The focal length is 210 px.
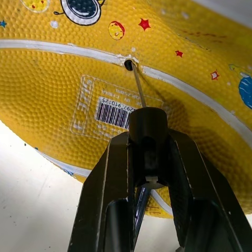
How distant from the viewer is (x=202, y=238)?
6.5 centimetres

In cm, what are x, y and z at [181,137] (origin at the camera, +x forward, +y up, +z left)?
(8.5, -0.5, -2.3)

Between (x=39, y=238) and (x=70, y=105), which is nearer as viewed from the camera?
(x=70, y=105)

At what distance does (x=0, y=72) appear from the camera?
0.328 ft

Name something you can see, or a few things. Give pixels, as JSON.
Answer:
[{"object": "needle", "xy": [140, 90]}]

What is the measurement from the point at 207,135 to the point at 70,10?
0.273 feet

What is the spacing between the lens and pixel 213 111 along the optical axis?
3.53 inches

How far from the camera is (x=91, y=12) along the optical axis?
9.3 cm

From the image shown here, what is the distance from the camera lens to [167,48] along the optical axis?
0.303 ft

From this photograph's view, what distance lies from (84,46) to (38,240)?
17.2cm

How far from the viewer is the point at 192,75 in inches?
3.57

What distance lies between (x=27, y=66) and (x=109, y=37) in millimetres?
43

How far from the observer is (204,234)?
0.06 meters

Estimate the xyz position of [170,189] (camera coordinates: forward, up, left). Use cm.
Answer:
(8.4, -2.6, -1.8)

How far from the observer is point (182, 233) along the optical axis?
6.9cm

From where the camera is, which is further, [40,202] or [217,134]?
[40,202]

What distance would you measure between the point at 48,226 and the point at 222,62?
0.19 meters

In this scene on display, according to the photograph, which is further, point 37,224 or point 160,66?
point 37,224
